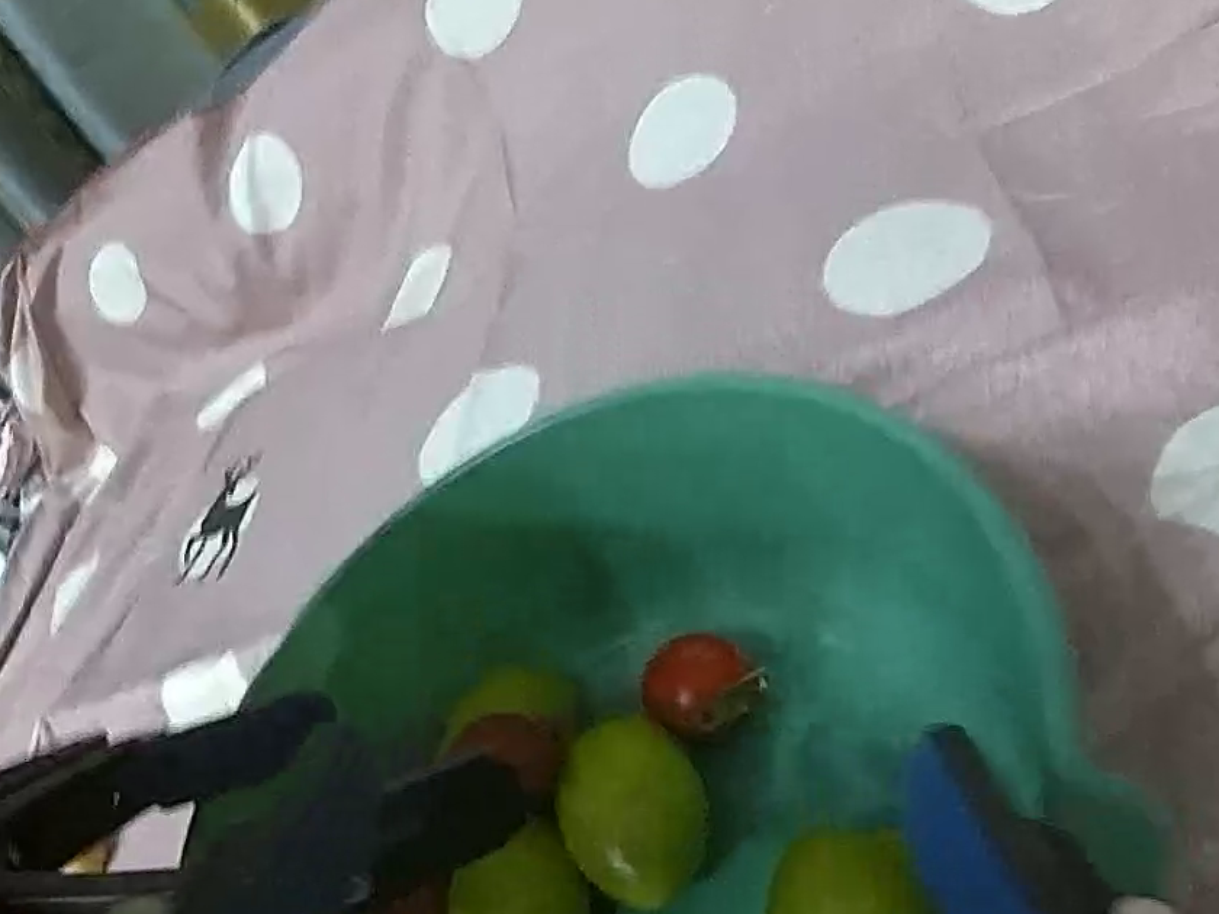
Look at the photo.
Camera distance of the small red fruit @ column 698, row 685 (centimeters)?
Relative to the camera, the small red fruit @ column 698, row 685 sits at a depth of 21.8cm.
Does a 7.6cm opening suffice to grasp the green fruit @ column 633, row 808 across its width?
Yes
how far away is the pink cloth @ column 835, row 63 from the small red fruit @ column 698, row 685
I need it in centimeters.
A straight line from the small red fruit @ column 698, row 685 to the pink cloth @ column 835, row 63 would be 33.5cm long.
